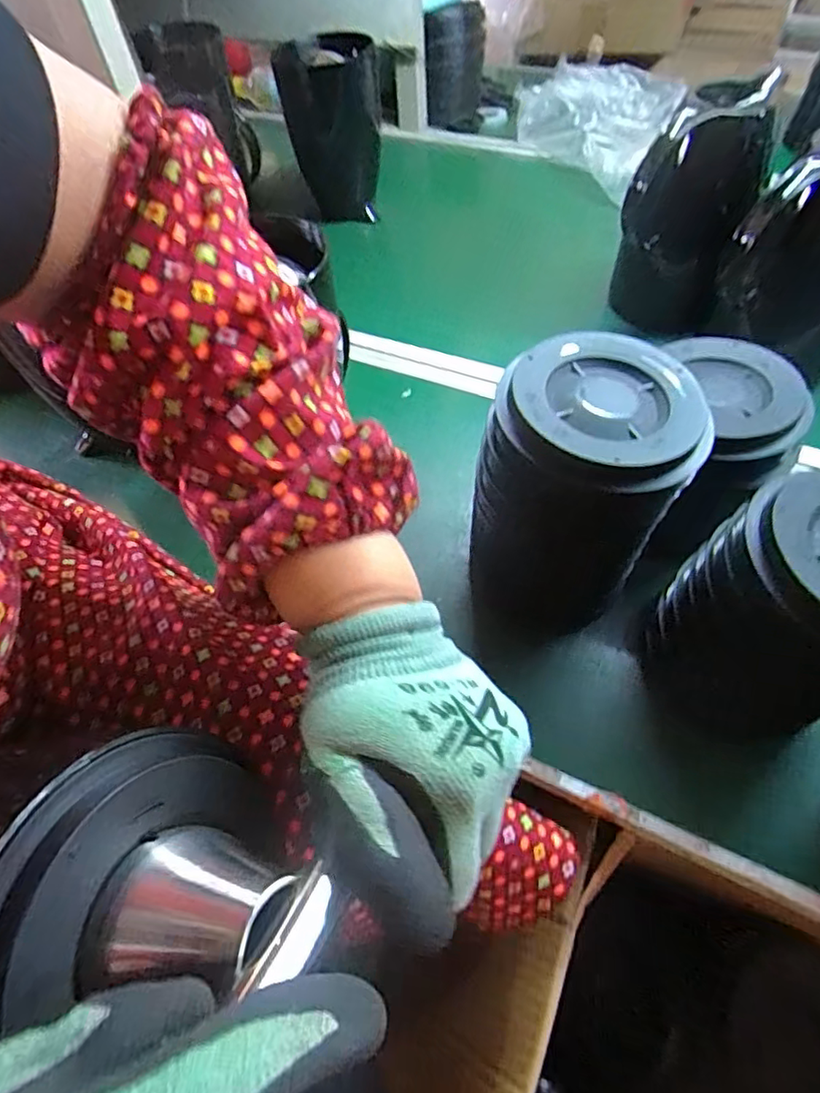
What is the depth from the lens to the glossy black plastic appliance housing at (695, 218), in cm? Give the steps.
Edge pixels: (775, 67), (660, 337)
Physical size across the view ≈ 30.5 cm
Size in the image = sqrt((775 - 660)^2 + (337 - 67)^2) = 293 px
Focal length ≈ 570 px
Depth = focal length * physical size / size in the image = 570 * 30.5 / 293 = 59.3 cm
